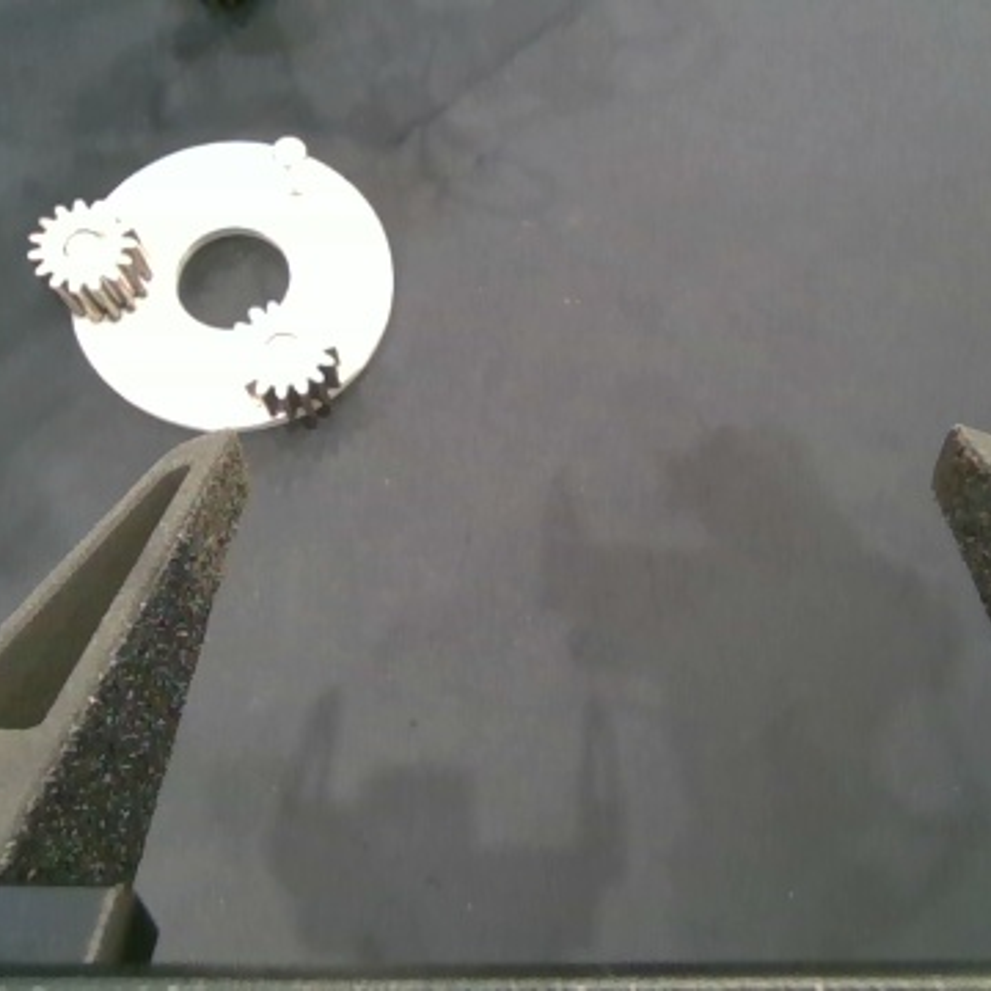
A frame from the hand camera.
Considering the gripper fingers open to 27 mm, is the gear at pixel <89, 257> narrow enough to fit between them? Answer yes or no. no
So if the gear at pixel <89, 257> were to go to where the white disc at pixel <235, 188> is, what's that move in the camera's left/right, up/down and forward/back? right: 52 mm, up: 38 mm, forward: 29 mm
